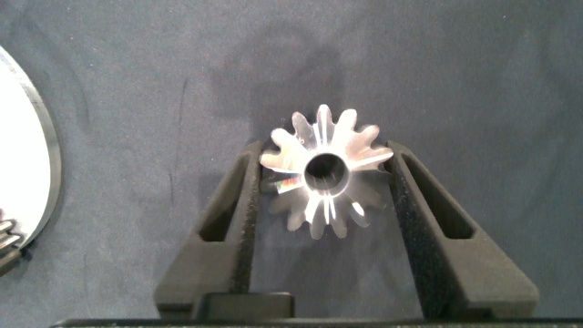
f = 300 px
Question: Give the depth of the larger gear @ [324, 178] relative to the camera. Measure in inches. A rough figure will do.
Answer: 5

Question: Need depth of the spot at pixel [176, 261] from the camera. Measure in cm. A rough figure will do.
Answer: 7

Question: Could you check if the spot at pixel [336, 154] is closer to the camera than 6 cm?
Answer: No

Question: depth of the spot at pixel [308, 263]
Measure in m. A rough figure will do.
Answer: 0.16

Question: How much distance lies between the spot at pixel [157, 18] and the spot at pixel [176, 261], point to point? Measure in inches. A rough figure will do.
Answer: 4

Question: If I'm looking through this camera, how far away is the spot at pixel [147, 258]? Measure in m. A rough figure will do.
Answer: 0.16

